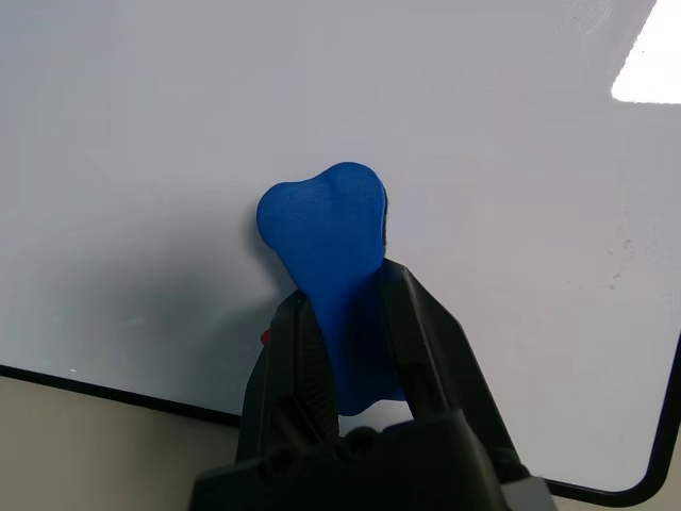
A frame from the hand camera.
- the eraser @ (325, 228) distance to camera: 12.4 centimeters
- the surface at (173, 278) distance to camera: 16.5 centimeters
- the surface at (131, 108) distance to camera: 15.5 centimeters
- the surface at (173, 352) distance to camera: 16.9 centimeters
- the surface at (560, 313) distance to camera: 15.5 centimeters
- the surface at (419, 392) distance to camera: 8.3 centimeters
